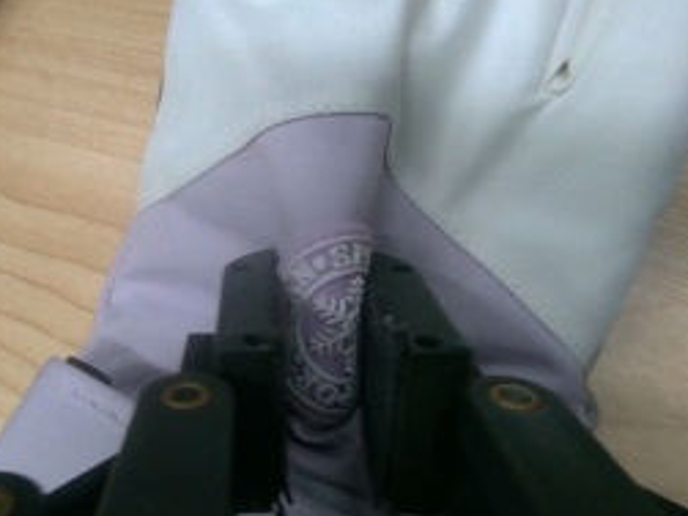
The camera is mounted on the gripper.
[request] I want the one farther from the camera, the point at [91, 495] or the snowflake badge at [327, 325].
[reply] snowflake badge at [327, 325]
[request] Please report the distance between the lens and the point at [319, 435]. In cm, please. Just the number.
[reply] 9.4
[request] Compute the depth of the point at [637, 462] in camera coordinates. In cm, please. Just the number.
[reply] 11.7
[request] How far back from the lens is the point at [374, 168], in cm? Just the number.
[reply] 9.6
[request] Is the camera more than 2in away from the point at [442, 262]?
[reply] yes
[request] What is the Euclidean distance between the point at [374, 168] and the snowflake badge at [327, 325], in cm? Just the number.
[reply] 2.6
